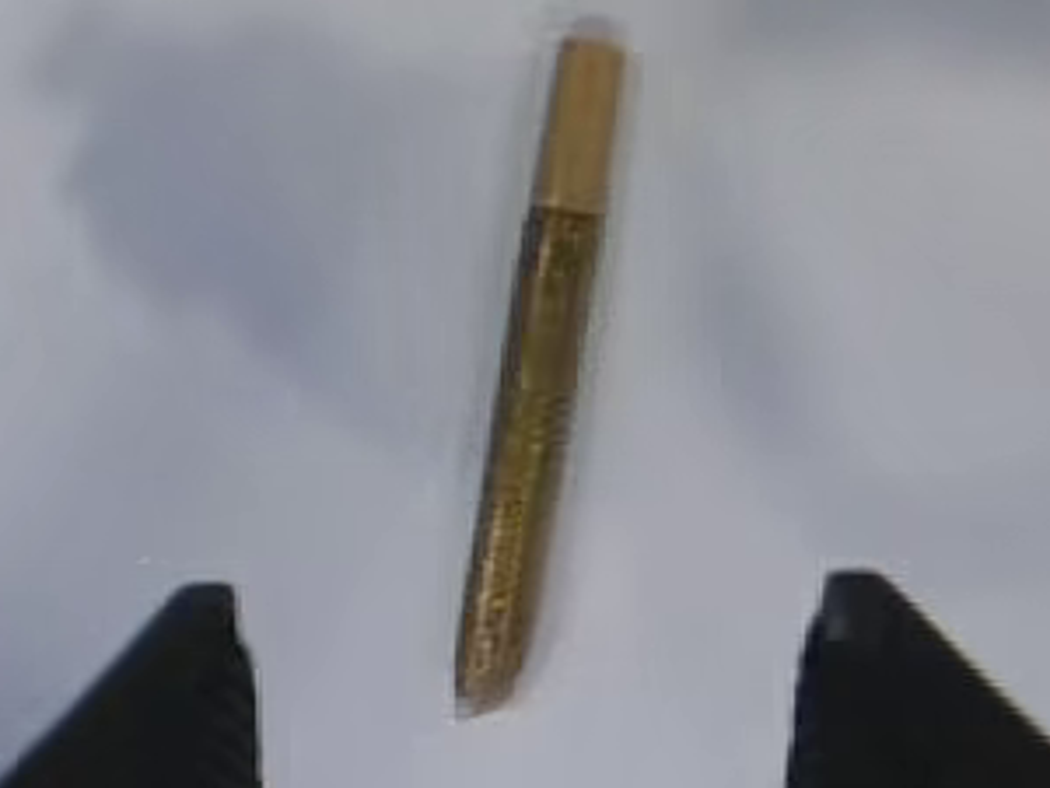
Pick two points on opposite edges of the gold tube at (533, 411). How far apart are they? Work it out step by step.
True span ≈ 12.7 cm
Opposite edges: (486, 709), (592, 41)
Span in the image = √((592 - 486)² + (709 - 41)²) = 676 px
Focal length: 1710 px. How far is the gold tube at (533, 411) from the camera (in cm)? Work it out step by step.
Depth = focal length × true span / span in the image = 1710 × 12.7 / 676 = 32.1 cm
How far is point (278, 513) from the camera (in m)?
0.348
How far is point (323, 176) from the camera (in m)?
0.346
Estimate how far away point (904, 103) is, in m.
0.316
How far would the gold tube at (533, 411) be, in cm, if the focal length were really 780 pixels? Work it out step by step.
Depth = focal length × true span / span in the image = 780 × 12.7 / 676 = 14.7 cm
